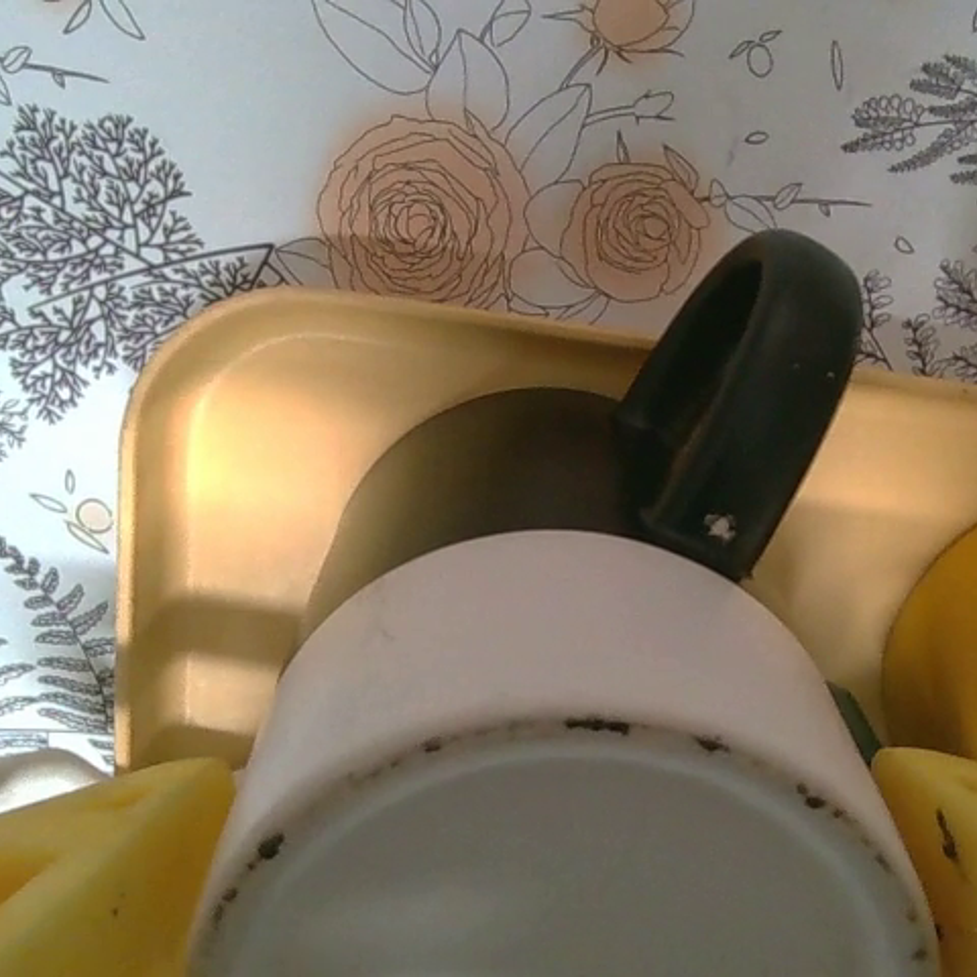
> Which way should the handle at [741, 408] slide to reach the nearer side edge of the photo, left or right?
right
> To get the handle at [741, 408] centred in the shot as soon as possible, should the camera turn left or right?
right
